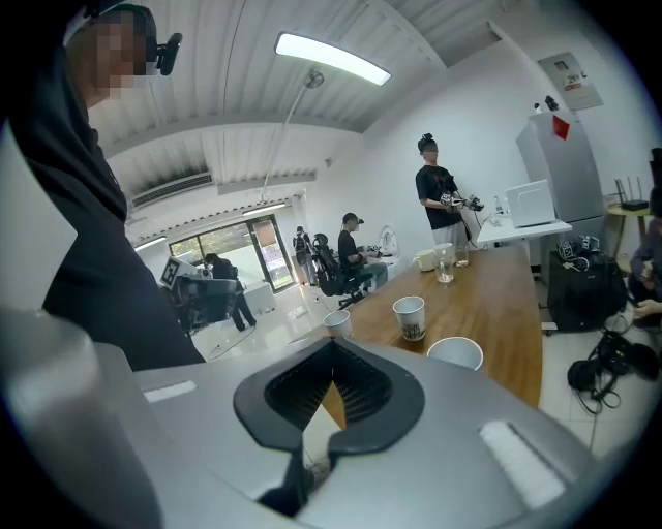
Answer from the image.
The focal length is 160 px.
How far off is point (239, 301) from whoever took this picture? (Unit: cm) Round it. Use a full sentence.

Point (239, 301) has a depth from the camera of 255 cm.

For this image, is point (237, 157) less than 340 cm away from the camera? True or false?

true

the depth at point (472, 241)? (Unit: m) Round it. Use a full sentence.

The estimated depth of point (472, 241) from the camera is 1.56 m.

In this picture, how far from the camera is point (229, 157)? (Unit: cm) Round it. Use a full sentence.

Along the camera's viewing axis, point (229, 157) is 202 cm out.

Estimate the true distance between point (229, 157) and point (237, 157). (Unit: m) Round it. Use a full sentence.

The real-world distance between point (229, 157) and point (237, 157) is approximately 0.14 m.

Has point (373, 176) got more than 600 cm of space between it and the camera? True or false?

false

